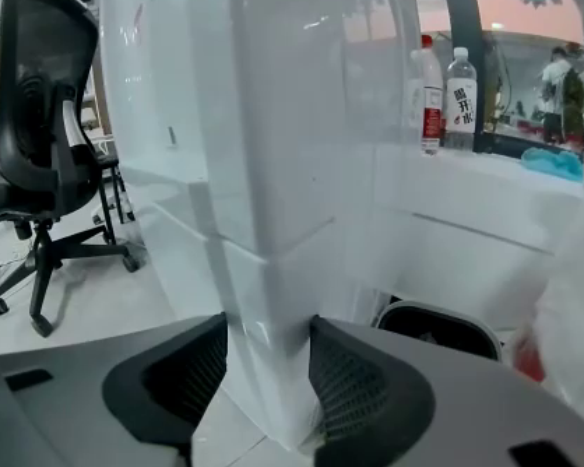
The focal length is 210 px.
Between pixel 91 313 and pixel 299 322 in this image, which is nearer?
pixel 299 322

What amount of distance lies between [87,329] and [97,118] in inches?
121.24

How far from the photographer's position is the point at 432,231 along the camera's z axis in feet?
1.105

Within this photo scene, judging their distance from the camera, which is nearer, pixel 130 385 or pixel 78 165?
pixel 130 385

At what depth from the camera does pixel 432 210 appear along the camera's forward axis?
1.075 ft

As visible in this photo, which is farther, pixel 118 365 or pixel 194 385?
pixel 194 385

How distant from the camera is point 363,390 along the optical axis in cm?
6.8

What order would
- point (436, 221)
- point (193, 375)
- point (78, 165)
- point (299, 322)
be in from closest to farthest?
1. point (193, 375)
2. point (299, 322)
3. point (436, 221)
4. point (78, 165)

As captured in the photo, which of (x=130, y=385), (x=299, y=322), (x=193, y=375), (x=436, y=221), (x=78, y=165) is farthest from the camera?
(x=78, y=165)

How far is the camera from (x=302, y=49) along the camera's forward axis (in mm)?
64

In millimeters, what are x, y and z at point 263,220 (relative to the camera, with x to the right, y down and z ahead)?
(-11, -5, 77)

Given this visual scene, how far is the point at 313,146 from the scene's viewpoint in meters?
0.083

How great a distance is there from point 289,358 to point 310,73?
0.455ft

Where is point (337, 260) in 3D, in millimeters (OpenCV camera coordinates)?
(26, 16, 119)

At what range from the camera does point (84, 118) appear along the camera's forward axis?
5.813ft

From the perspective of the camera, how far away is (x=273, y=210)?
0.077m

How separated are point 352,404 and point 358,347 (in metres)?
0.026

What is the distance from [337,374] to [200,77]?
0.132 meters

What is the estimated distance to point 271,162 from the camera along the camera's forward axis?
7.0cm

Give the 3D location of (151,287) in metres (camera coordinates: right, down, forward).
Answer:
(-0.448, 0.181, 0.590)

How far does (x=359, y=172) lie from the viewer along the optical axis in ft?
0.385

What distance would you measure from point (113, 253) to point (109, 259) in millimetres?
119

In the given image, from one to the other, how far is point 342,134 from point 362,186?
1.43 inches
